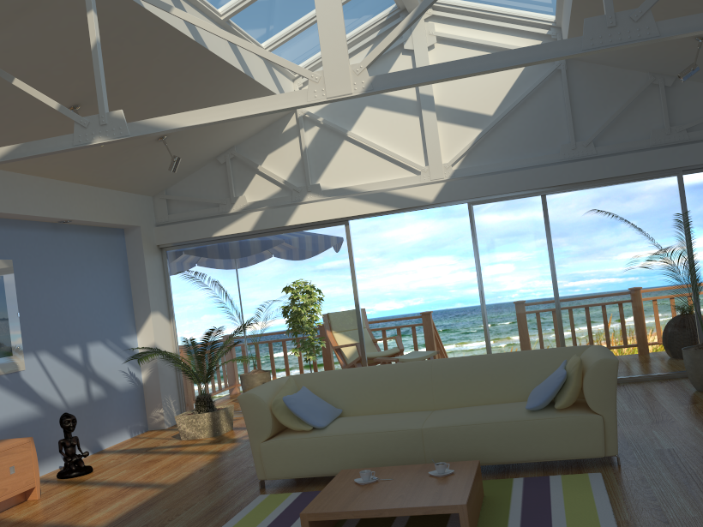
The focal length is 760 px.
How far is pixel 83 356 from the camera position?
7247 mm

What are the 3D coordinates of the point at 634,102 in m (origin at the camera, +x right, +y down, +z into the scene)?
(2.76, -1.57, 7.40)

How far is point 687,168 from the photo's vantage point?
723 centimetres

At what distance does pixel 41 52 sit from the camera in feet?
16.2

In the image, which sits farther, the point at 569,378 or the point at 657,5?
the point at 657,5

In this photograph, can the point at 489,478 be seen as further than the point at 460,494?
Yes

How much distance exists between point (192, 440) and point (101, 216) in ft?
7.75

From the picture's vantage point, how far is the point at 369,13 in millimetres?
7668

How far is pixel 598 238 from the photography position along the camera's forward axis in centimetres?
745

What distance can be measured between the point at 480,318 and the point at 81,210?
877 cm

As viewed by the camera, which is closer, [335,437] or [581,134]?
[335,437]

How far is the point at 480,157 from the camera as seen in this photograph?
25.5 feet

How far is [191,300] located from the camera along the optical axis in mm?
8546

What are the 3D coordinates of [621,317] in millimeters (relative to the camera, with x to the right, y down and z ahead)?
(2645, 528, 7399)

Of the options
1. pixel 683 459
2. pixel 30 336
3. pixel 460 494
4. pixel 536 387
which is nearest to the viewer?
pixel 460 494

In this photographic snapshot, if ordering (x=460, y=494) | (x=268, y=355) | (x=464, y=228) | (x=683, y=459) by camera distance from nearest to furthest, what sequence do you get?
(x=460, y=494), (x=683, y=459), (x=268, y=355), (x=464, y=228)

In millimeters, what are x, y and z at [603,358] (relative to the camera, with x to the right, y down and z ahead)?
(1499, 567, 4504)

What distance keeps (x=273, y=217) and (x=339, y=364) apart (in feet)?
5.69

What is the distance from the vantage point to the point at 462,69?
382 cm

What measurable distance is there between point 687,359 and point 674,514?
321 centimetres

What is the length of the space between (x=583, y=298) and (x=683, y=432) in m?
2.51

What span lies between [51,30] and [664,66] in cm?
528

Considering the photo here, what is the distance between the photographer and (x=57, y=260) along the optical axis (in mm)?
7053
